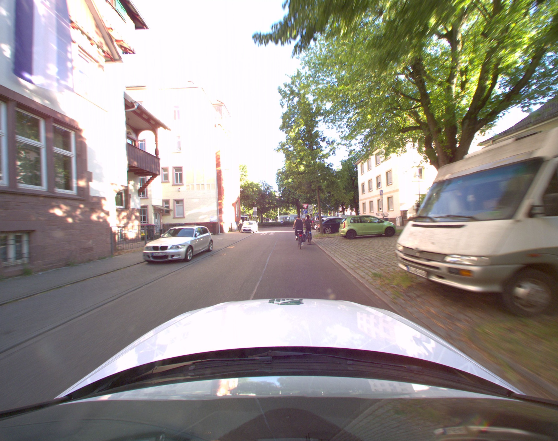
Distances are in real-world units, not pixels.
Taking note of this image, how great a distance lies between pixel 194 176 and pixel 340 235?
19188 millimetres

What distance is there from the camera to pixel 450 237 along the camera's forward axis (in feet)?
10.7

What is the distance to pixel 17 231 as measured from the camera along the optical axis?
6016mm

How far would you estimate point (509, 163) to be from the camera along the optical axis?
10.1 feet

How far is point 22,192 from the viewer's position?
622 cm

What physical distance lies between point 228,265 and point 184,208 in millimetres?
21012

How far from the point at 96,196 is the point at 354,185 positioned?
42008 mm

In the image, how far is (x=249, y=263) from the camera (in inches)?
293

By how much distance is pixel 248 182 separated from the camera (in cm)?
3685

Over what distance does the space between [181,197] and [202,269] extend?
70.0 feet

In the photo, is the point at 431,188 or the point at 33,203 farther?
the point at 33,203

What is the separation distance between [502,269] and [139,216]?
1921 cm

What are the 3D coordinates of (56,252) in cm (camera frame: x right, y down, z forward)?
(-758, 111, 698)

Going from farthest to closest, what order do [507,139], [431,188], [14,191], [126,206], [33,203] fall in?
[126,206], [33,203], [14,191], [431,188], [507,139]

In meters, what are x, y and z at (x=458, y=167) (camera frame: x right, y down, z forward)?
(3.37, -0.97, 4.00)

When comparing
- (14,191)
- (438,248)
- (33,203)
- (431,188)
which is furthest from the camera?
(33,203)

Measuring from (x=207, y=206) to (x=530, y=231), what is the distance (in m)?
26.0

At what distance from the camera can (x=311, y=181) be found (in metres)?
17.5

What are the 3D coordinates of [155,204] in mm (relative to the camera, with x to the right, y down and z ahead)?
(-14907, -1765, 24345)

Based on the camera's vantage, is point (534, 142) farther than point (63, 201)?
No

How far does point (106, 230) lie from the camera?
9.03m

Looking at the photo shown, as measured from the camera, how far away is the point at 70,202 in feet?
24.7

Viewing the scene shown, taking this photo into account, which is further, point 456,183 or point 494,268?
point 456,183
